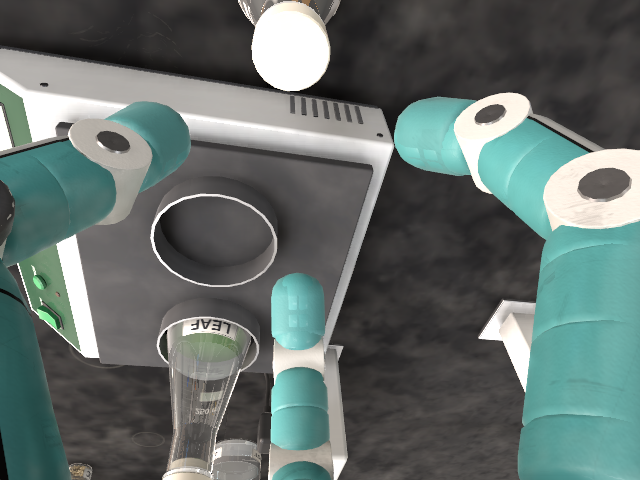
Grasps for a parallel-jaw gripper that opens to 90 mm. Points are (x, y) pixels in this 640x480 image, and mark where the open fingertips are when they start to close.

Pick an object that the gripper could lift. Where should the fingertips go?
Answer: [[257, 236], [289, 241]]

